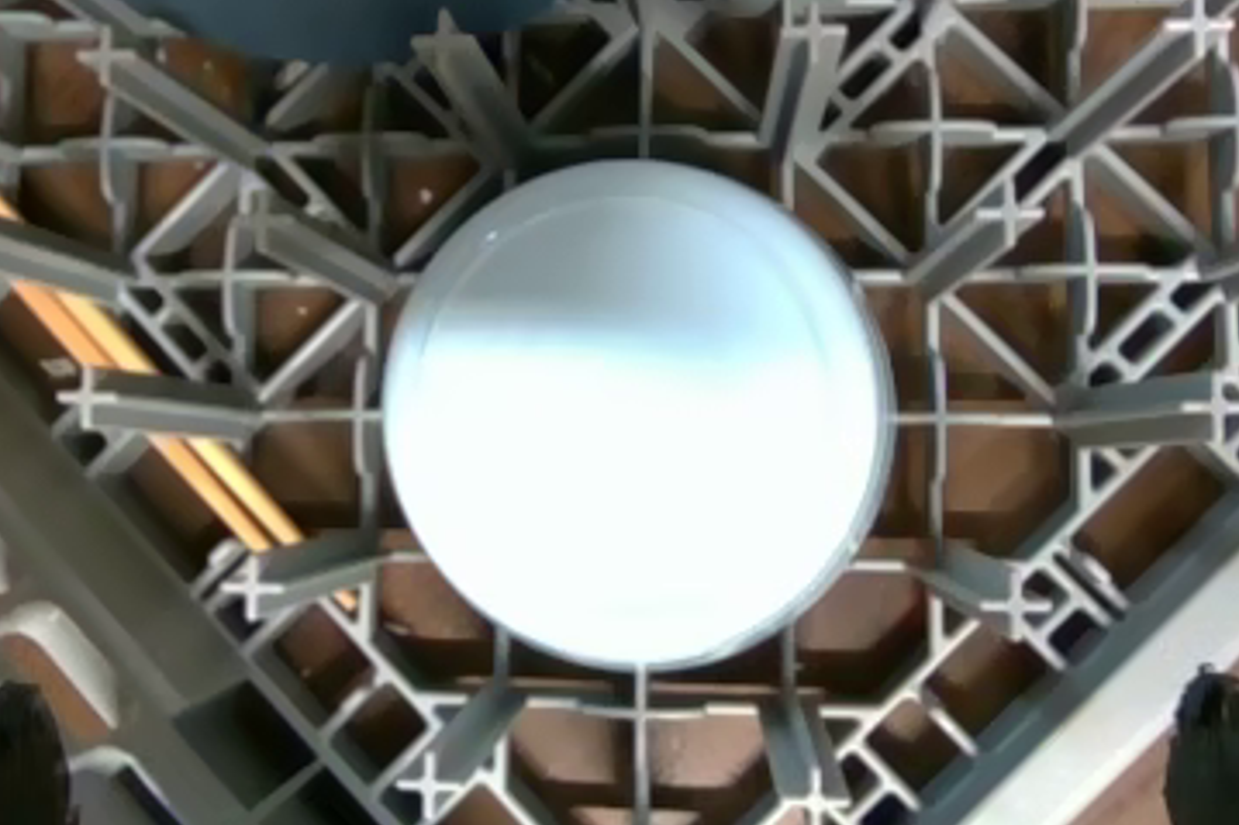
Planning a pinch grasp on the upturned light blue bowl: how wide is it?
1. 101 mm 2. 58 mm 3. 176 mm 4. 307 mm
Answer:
1
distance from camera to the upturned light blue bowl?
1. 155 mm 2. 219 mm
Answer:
2
